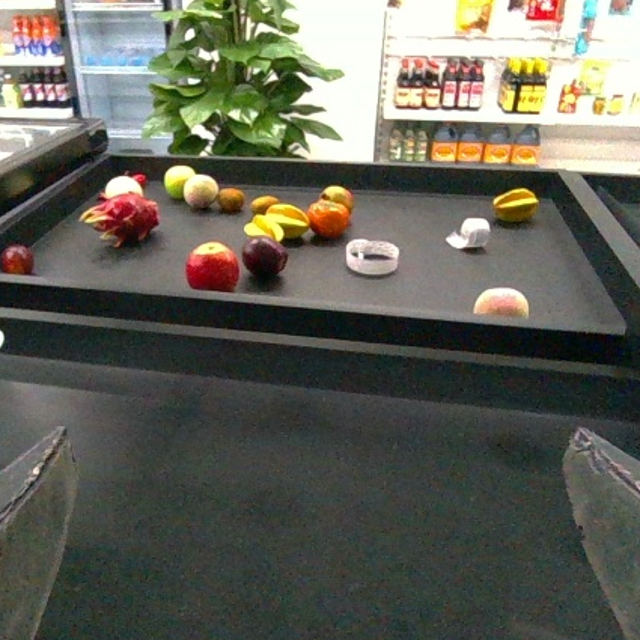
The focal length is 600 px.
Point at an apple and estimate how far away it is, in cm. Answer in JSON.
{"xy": [213, 267], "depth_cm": 106.6}
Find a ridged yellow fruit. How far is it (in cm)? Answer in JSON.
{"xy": [517, 207], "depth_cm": 130.2}
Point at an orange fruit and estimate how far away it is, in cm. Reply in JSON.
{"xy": [329, 217], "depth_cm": 126.8}
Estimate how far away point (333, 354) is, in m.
0.81
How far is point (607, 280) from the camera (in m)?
1.05
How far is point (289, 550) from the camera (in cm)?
60.6
